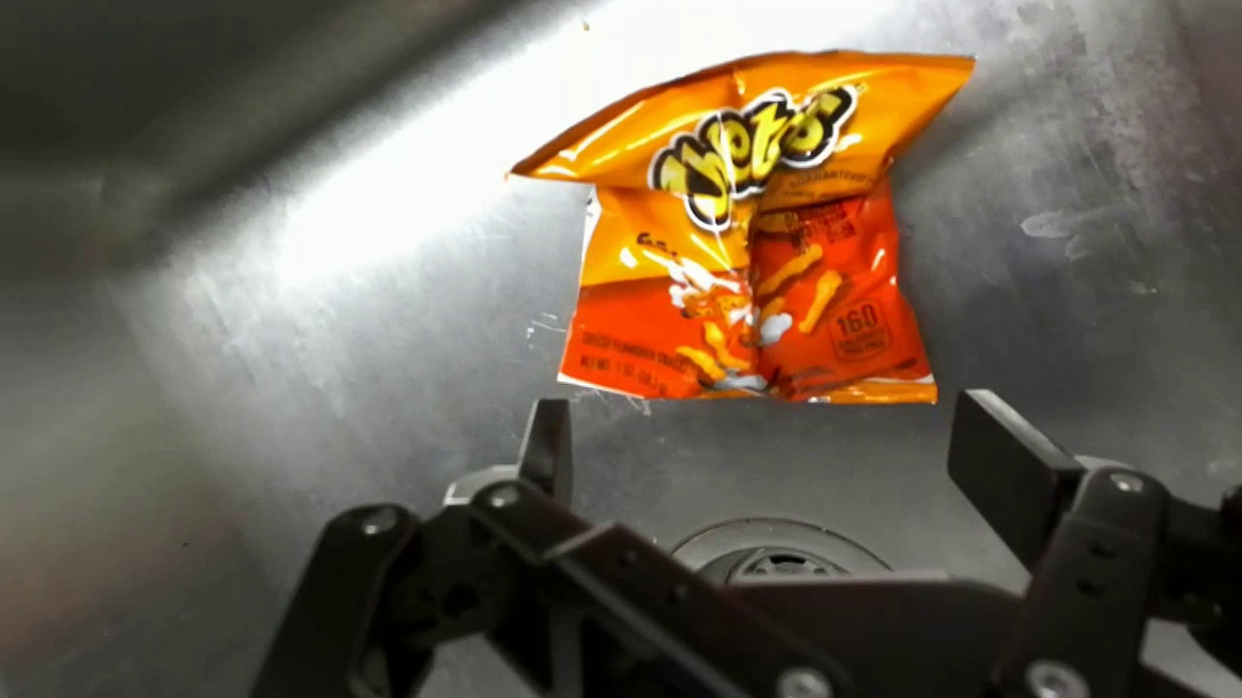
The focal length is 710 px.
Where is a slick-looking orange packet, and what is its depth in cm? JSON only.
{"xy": [739, 299], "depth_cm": 20.2}
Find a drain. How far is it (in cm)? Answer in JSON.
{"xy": [752, 549], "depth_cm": 27.2}
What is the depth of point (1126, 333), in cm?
20.9
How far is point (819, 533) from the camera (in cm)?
25.9
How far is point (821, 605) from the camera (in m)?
0.09
